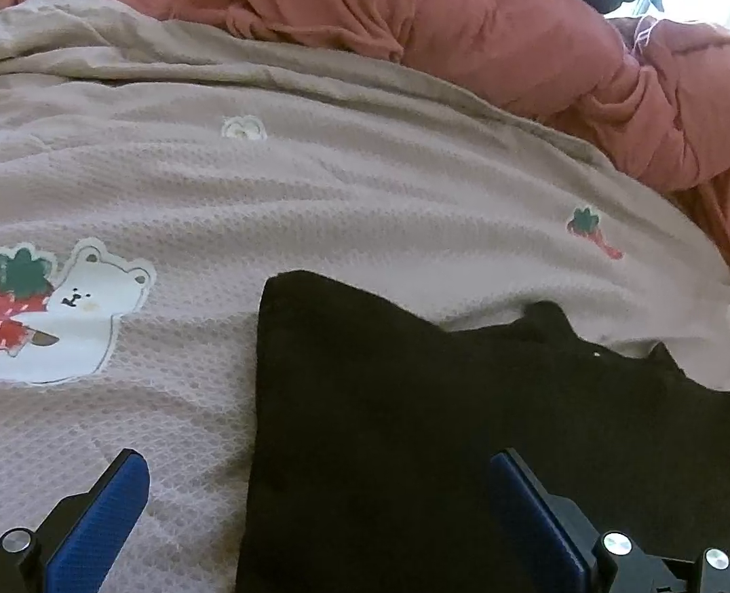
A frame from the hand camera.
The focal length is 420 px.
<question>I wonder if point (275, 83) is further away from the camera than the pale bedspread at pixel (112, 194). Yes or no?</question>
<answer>yes</answer>
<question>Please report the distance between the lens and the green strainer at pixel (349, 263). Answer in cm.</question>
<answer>I'd need a view that shows the green strainer, and this one doesn't.</answer>
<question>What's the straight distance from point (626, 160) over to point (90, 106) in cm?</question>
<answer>approx. 53.7 centimeters</answer>
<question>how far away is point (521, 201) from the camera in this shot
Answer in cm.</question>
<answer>approx. 32.6 centimeters</answer>
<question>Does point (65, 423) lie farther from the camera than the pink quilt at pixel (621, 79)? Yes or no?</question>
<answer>no</answer>
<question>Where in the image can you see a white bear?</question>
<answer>(79, 309)</answer>
